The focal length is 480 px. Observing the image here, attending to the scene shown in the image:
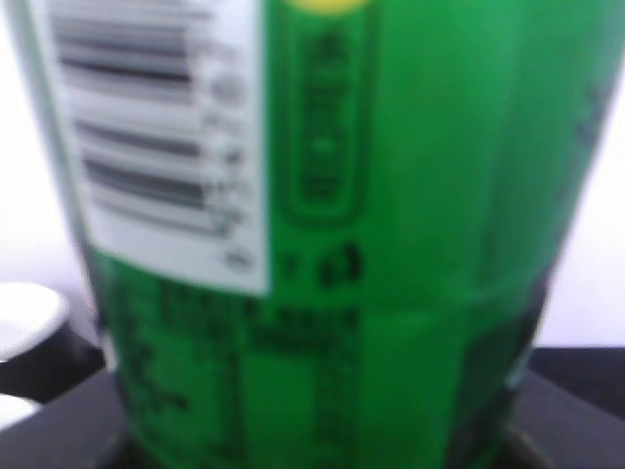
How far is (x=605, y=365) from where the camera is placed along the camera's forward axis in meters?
0.388

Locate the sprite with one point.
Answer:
(332, 245)
